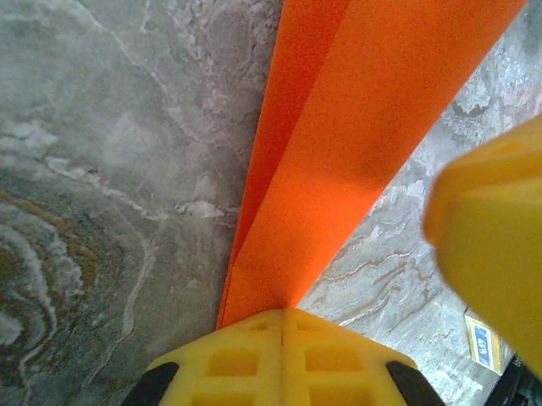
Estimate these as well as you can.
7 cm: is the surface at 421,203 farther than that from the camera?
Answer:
yes
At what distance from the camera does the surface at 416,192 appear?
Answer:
12.9 cm
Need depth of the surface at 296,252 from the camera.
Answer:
8.3 cm
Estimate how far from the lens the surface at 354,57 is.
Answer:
7.1 cm
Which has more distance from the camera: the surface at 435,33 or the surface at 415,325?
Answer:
the surface at 415,325
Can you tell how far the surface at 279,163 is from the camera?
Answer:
7.2 cm
